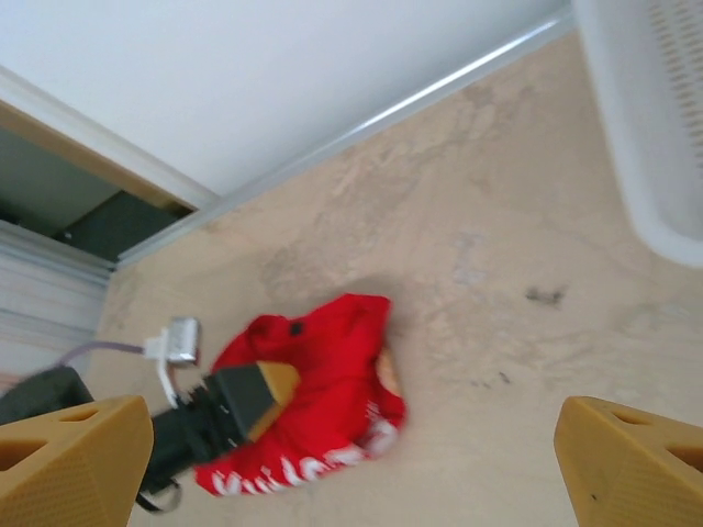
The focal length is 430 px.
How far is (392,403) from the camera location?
37.8 cm

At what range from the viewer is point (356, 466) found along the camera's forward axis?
1.295 feet

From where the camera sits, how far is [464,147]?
45.9cm

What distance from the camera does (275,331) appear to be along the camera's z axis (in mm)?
458

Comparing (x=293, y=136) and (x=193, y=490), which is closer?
(x=193, y=490)

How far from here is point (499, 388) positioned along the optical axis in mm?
346

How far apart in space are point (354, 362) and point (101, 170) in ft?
2.05

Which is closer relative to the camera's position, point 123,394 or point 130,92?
point 130,92

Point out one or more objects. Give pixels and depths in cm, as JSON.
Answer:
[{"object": "shirt", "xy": [320, 407], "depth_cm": 36.8}]

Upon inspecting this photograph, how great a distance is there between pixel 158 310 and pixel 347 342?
446 millimetres

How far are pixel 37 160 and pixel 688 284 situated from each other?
344.7 centimetres

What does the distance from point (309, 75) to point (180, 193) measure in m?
0.37

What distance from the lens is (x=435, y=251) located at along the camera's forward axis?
16.97 inches

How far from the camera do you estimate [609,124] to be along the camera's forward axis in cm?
26.2

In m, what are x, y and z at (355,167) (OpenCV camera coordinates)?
(0.008, -0.119, 0.551)

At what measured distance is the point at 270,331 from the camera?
0.46 meters

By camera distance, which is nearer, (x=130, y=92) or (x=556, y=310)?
(x=556, y=310)

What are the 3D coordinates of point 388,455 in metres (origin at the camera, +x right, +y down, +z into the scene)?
(0.035, 0.171, 0.379)
